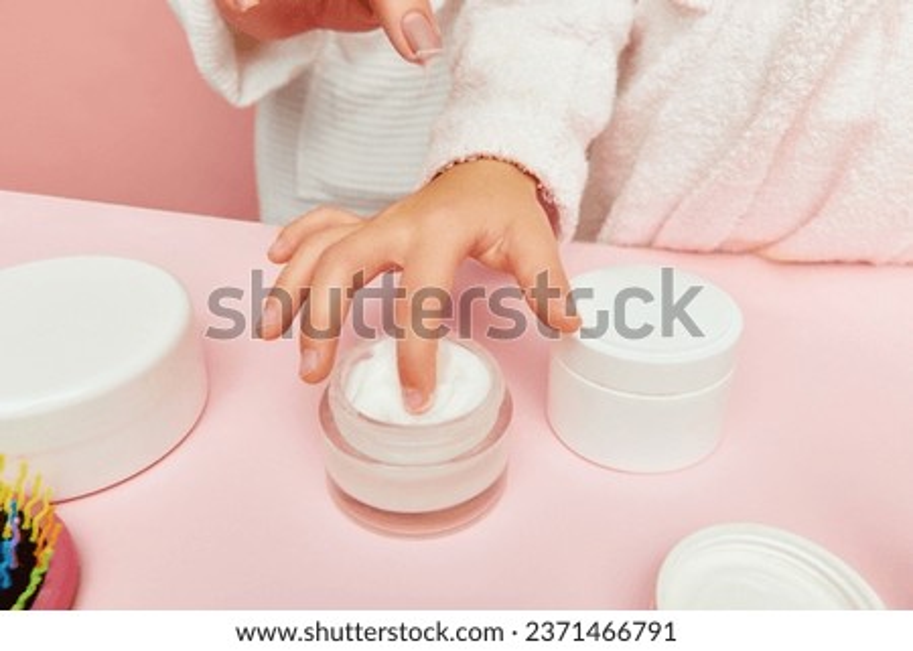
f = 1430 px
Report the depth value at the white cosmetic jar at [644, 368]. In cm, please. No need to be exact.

50

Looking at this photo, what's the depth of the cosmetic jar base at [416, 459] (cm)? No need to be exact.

48

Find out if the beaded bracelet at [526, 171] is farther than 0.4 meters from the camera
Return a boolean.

true

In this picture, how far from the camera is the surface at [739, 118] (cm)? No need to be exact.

63

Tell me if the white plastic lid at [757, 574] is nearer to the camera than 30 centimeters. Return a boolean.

false

